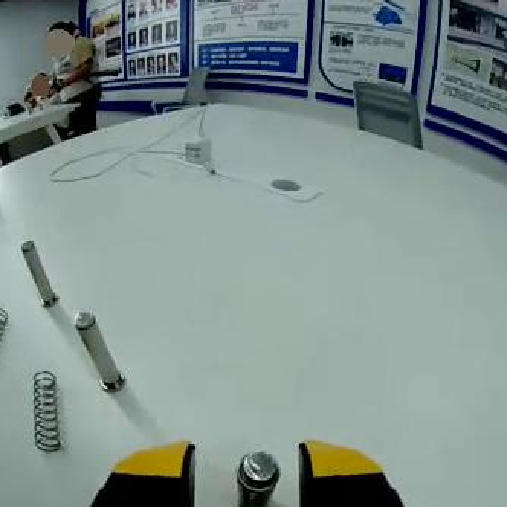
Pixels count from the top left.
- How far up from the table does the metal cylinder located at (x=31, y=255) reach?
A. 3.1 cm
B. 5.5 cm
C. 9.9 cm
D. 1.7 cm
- B
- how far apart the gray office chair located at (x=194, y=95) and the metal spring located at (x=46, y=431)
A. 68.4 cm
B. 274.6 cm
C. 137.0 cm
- B
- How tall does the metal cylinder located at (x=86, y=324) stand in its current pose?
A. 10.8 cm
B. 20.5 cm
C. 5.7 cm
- C
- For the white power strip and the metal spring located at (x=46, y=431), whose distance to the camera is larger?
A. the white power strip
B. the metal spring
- A
